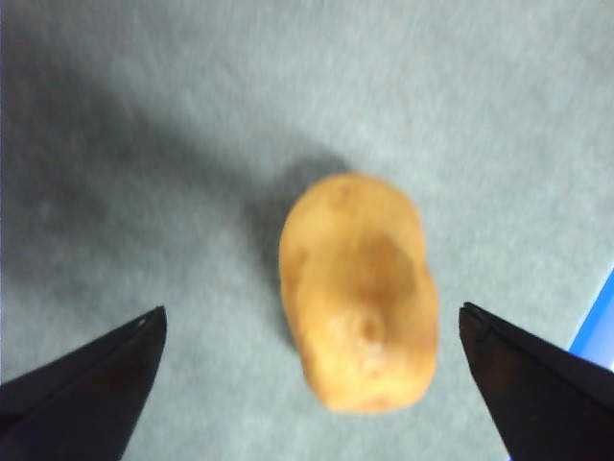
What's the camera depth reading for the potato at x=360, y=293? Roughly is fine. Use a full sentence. The distance between the lens and the potato at x=360, y=293 is 15cm.
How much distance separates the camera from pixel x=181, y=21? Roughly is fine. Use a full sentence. Measured from the camera, pixel x=181, y=21 is 19cm away.
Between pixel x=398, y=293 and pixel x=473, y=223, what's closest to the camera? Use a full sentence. Between pixel x=398, y=293 and pixel x=473, y=223, the one closer to the camera is pixel x=398, y=293.
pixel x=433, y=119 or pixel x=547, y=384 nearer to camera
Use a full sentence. Of the two, pixel x=433, y=119 and pixel x=547, y=384, the one nearest the camera is pixel x=547, y=384.
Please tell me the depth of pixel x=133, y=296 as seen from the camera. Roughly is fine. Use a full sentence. Relative to the camera, pixel x=133, y=296 sits at a depth of 19cm.
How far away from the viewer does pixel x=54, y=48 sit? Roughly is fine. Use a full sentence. The camera sees pixel x=54, y=48 at a depth of 19cm.
